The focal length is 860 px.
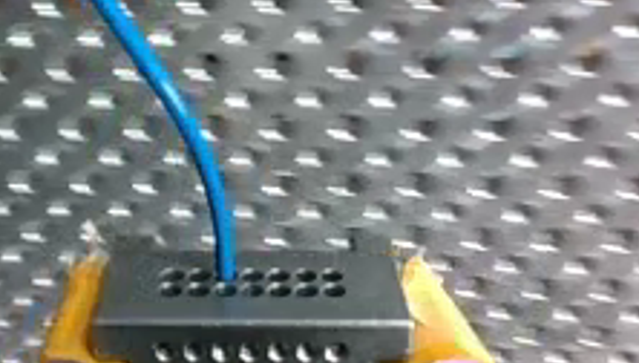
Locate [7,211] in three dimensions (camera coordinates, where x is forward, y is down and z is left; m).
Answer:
(0.272, 0.010, 0.101)

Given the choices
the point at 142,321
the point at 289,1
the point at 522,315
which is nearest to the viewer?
the point at 142,321

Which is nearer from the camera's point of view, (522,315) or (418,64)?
(418,64)

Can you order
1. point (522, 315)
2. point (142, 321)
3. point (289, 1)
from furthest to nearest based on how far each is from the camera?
point (522, 315) > point (289, 1) > point (142, 321)

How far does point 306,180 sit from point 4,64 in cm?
9.4

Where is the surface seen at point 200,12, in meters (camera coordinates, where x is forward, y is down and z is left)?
(0.228, -0.045, 0.032)

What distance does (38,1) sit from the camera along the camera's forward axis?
0.749 ft

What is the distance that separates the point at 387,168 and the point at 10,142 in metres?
0.113

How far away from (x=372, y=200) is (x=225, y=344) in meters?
0.146

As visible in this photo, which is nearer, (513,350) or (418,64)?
(418,64)

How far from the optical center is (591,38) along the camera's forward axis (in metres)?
0.229

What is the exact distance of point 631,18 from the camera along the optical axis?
0.741 feet

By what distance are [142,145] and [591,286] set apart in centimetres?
14.5

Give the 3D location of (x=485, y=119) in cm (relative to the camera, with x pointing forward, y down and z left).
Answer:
(24.4, -1.7, -4.5)

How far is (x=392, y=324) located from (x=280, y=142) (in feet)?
0.449

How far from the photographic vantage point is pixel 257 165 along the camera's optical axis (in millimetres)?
257

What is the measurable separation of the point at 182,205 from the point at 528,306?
0.115 m

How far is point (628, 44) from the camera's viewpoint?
22.9 cm

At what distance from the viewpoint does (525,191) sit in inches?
10.16

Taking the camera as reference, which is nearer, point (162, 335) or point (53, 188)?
point (162, 335)

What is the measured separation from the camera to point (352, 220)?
0.878 ft

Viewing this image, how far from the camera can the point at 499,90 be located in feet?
0.784

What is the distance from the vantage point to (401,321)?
0.120m
